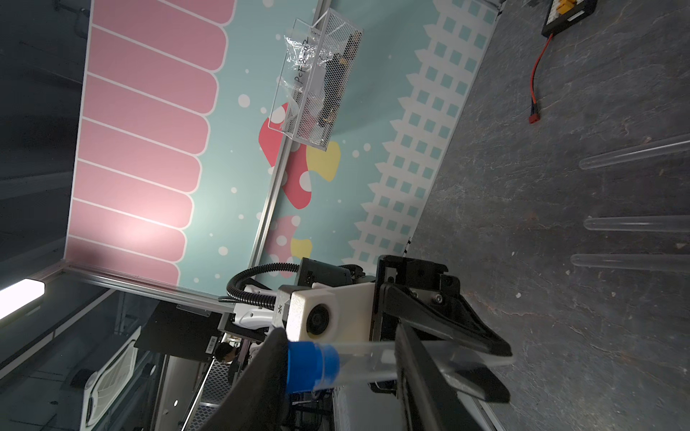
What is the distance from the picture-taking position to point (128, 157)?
0.654 meters

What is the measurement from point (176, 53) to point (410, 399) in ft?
2.657

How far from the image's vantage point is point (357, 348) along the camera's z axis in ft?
0.349

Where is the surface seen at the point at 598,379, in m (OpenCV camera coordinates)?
(0.270, 0.166, 0.251)

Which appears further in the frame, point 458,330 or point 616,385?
point 616,385

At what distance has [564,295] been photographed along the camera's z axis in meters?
0.301

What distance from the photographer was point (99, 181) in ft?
2.165

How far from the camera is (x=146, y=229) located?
699 millimetres

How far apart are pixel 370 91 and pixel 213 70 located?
42.0 cm

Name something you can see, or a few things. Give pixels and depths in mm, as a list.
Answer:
- tube (369, 358): 106 mm
- stopper (311, 367): 92 mm

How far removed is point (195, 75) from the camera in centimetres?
62.6

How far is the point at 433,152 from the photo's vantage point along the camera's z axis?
0.736 metres

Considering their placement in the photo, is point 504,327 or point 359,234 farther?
point 359,234

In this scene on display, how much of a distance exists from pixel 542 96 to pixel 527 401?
1.416 ft

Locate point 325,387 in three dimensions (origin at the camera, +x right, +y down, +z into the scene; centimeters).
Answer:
(-0.6, 6.5, 9.5)

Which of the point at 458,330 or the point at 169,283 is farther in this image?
the point at 169,283

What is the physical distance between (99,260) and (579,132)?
1.130m

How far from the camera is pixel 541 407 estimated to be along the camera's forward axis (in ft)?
0.957
